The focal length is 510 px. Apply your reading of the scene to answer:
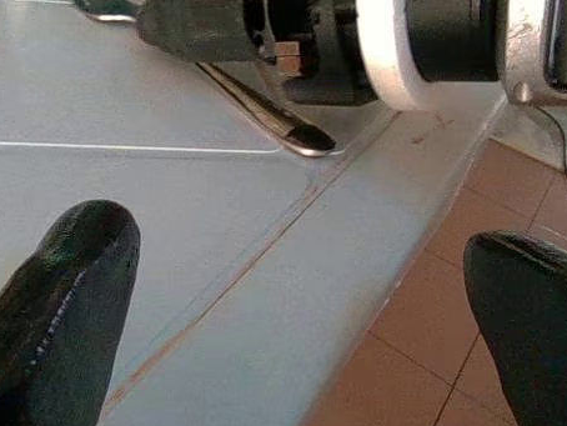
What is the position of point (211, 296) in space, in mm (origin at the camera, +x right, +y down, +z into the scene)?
(-18, 21, 129)

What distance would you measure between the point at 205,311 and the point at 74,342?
0.059 meters

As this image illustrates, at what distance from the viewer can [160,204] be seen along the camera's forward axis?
149 mm

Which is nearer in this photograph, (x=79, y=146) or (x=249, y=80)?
(x=79, y=146)

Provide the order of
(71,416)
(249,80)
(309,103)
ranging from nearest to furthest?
(71,416) → (309,103) → (249,80)

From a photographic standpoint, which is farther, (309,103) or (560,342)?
(309,103)

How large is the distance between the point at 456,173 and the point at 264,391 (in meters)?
0.110

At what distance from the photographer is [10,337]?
0.060m

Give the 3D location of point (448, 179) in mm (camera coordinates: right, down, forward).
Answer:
(58, -12, 179)

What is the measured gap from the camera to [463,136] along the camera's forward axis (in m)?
0.195

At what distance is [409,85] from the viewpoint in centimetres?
14.0

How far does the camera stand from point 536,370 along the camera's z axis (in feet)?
0.258

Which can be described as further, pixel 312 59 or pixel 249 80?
pixel 249 80

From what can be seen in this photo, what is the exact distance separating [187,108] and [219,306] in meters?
0.087

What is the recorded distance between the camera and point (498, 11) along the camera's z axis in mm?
119

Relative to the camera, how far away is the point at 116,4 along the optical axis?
23.4cm

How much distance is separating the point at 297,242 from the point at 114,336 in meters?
0.069

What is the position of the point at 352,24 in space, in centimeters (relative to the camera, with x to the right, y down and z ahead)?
(1.9, -5.1, 13.7)

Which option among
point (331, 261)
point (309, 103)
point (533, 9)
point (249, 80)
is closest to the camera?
point (533, 9)

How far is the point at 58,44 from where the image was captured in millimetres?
207

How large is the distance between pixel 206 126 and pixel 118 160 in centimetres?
3.4

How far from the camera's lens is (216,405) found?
0.110m

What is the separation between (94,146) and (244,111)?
0.055 m
